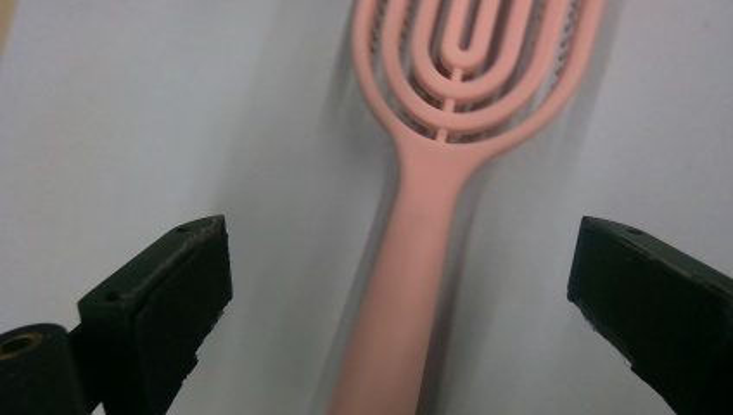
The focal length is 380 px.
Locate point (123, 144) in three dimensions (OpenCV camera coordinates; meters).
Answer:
(-0.122, -0.032, 0.189)

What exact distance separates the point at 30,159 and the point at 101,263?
0.250ft

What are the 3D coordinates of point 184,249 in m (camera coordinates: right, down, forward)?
(-0.037, 0.009, 0.076)

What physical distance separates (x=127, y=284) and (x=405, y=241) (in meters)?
0.08

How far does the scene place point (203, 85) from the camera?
0.18m

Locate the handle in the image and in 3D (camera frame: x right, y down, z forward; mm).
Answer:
(407, 293), at (14, 28, 121)

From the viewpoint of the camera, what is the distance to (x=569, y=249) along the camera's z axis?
0.14 m

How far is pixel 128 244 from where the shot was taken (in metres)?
0.18

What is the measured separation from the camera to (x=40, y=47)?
20.7 centimetres

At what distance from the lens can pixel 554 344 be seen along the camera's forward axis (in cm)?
13.4

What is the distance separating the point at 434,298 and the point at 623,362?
0.07m

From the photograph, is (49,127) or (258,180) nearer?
(258,180)

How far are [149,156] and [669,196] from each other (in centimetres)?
22.0

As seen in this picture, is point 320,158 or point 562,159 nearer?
point 562,159

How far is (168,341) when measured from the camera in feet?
0.22

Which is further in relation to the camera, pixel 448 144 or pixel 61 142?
pixel 61 142

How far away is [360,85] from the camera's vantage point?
12.5cm

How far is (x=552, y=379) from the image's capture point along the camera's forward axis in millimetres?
133
